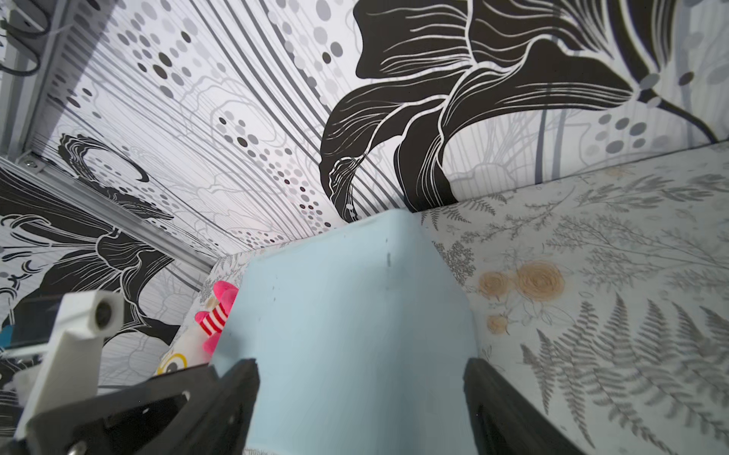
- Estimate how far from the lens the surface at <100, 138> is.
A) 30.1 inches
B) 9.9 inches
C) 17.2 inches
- C
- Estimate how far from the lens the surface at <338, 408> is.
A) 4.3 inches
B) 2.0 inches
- A
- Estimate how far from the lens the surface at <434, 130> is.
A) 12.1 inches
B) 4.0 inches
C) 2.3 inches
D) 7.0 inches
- A
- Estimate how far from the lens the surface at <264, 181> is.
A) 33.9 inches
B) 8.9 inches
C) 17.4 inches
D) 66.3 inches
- C
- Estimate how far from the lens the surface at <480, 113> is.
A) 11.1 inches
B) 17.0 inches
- A
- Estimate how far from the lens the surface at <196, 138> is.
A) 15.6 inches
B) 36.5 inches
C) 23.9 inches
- A
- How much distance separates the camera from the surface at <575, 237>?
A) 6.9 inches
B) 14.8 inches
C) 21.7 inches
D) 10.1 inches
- D
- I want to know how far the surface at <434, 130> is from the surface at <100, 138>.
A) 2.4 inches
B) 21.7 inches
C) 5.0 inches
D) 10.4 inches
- B
